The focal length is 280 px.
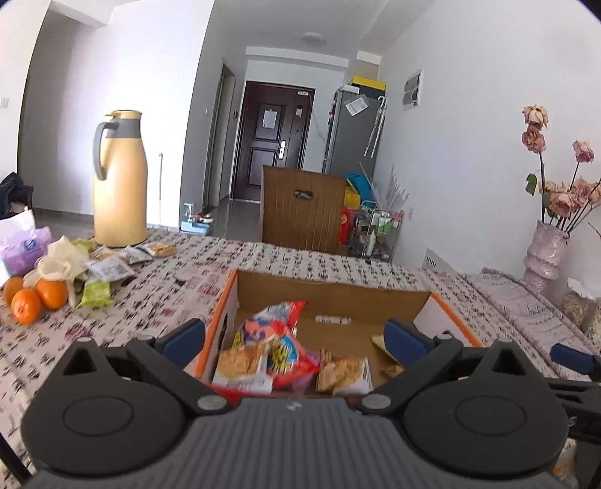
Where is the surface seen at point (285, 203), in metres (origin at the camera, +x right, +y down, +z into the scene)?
(-0.045, -0.207, 1.189)

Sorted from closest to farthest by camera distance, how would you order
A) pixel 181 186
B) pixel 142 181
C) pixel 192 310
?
1. pixel 192 310
2. pixel 142 181
3. pixel 181 186

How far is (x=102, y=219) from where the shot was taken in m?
0.516

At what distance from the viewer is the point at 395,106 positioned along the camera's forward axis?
239.0 cm

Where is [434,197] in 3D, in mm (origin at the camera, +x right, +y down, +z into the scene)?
(863, -340, 1578)

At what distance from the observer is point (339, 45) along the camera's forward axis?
311.8cm

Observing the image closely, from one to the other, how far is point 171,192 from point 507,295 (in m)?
2.771

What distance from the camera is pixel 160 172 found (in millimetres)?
2486

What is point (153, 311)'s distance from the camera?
371 millimetres

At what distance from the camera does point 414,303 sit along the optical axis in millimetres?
429

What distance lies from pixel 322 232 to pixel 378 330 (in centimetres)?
87.3

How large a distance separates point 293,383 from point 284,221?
1001 mm

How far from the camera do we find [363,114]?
107.60 inches

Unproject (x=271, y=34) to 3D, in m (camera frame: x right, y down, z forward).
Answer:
(-0.349, -3.058, 3.087)

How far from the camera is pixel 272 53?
362.0cm

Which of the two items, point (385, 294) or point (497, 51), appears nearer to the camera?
point (385, 294)

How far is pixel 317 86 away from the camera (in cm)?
406.4

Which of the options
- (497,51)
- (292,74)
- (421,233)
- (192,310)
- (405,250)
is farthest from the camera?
(292,74)

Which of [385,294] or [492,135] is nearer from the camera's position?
[385,294]

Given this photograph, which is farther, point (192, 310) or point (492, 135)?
point (492, 135)

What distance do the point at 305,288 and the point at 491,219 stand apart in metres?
1.054

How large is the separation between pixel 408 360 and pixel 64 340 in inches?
15.15

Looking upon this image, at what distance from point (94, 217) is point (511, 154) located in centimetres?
145.0
